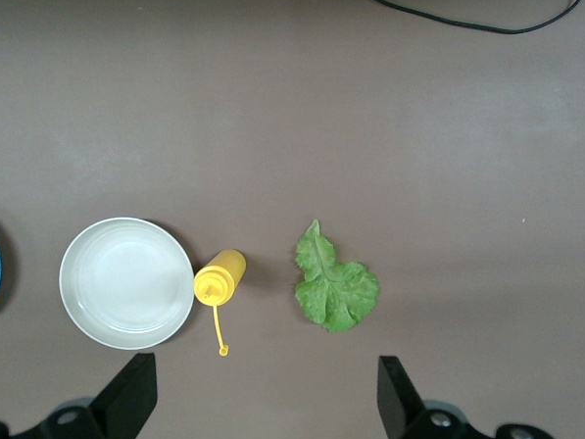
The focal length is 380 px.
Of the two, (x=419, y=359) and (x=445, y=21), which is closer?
(x=445, y=21)

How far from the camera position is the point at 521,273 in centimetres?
57.6

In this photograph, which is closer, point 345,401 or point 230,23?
point 230,23

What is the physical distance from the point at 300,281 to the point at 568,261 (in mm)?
415

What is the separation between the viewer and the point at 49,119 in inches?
22.05

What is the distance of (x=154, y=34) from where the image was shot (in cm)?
54.9

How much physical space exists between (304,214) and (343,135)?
12.9cm

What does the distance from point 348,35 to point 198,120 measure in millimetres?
249

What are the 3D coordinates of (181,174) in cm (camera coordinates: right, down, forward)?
(-16.5, -6.6, 56.6)

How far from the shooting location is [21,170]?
0.57 m

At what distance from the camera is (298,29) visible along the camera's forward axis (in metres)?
0.55

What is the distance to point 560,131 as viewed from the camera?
558 millimetres

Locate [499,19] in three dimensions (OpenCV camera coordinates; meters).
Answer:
(0.298, -0.289, 0.545)

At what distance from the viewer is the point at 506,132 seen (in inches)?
22.00

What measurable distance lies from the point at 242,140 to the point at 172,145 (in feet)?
0.34

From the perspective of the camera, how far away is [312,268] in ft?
1.85

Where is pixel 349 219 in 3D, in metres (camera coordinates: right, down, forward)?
(0.085, 0.000, 0.571)

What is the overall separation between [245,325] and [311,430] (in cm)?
20.3

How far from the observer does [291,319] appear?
0.58m

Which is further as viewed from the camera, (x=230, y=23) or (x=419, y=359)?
(x=419, y=359)

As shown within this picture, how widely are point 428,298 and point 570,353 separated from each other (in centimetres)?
24.7
